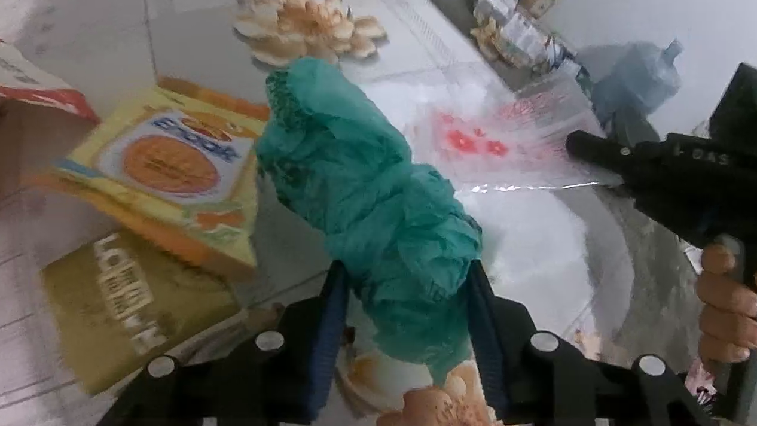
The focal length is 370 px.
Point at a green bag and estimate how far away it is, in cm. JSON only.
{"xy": [339, 166], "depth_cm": 11.4}
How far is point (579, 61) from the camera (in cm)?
149.5
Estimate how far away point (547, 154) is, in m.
0.225
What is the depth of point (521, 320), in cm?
8.0
